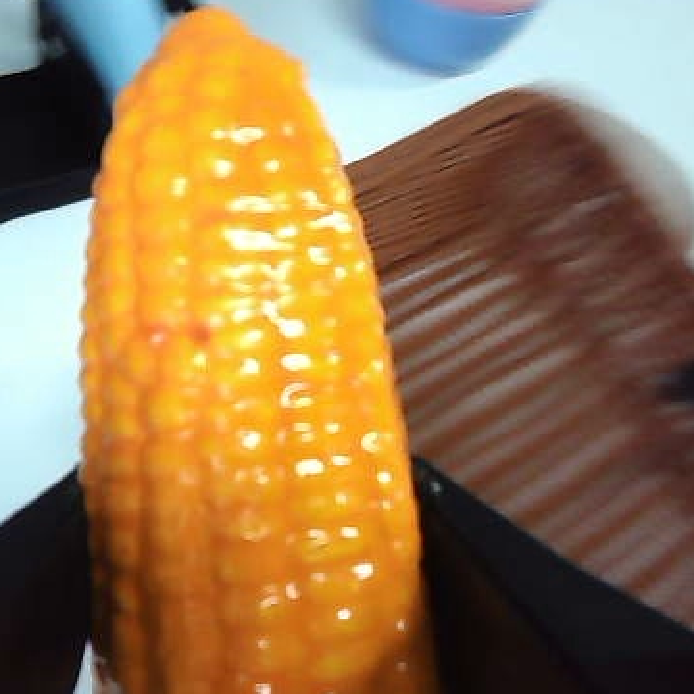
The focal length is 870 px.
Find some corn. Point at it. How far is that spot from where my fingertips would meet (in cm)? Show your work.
Where the fingertips would meet: pixel (262, 522), depth ≈ 12.3 cm
Corn: pixel (260, 633), depth ≈ 9.5 cm
Ahead = object depth - fingertip depth = 9.5 - 12.3 = -2.8 cm
Right of the fingertips ≈ 0.0 cm
Down from the fingertips ≈ 0.5 cm
Straight-line distance = √(ahead² + right² + down²) = √((-2.8)² + 0.0² + 0.5²) = 2.8 cm
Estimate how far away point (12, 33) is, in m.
0.65
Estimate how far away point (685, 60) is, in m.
0.81
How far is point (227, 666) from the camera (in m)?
0.10
